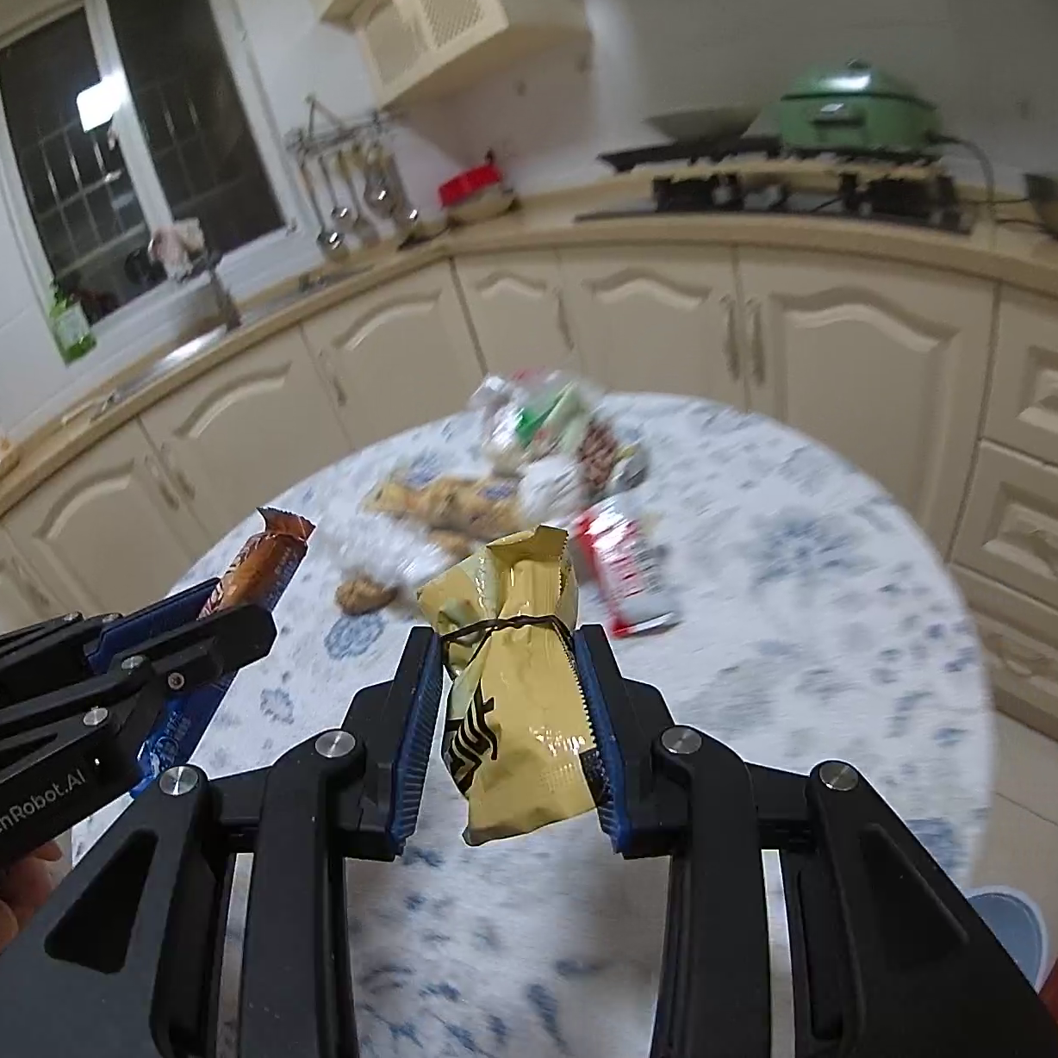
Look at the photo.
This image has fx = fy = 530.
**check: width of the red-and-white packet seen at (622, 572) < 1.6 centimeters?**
no

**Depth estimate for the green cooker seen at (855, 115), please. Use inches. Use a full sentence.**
The z-distance from the camera to the green cooker seen at (855, 115) is 18.2 inches.

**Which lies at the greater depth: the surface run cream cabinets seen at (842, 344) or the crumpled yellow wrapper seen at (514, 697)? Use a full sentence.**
In this photo, of the surface run cream cabinets seen at (842, 344) and the crumpled yellow wrapper seen at (514, 697), the more distant one is the surface run cream cabinets.

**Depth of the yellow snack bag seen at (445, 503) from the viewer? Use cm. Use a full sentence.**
The yellow snack bag seen at (445, 503) has a depth from the camera of 35.4 centimeters.

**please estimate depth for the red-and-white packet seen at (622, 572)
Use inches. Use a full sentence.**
The camera is separated from the red-and-white packet seen at (622, 572) by 10.5 inches.

